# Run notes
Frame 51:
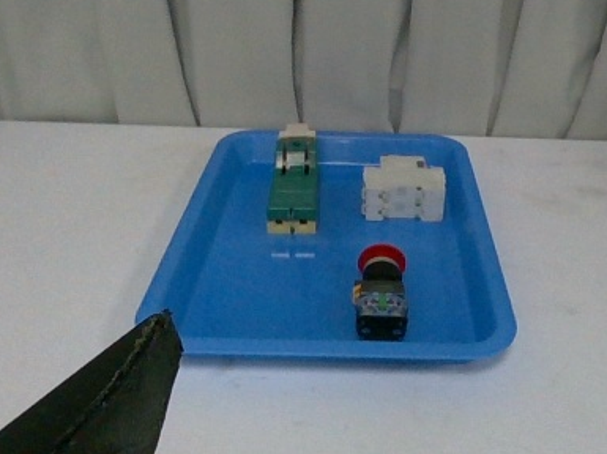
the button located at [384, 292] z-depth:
456mm.
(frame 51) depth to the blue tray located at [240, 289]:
515mm.
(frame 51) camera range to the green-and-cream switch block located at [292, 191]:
584mm.
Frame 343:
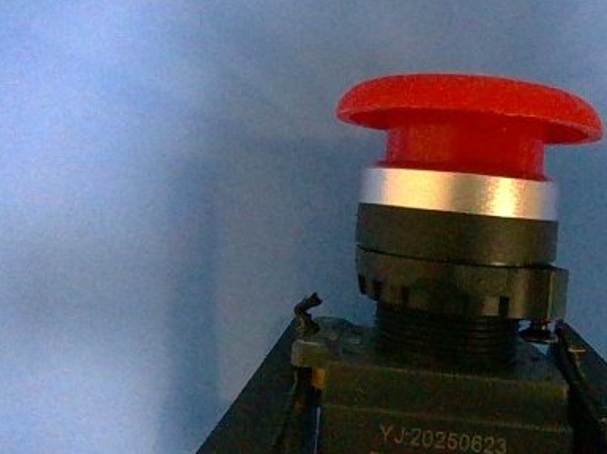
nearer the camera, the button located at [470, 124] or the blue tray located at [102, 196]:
The button.
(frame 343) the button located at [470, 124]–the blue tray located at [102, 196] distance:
78mm.
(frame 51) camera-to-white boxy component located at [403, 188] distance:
571mm.
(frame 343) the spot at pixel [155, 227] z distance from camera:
126mm.
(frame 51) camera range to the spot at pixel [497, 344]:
414mm.
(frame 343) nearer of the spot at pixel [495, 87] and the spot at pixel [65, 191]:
The spot at pixel [495, 87].
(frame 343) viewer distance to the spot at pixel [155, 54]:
127mm.
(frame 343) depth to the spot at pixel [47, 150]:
131mm.
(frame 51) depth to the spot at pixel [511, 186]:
637mm.
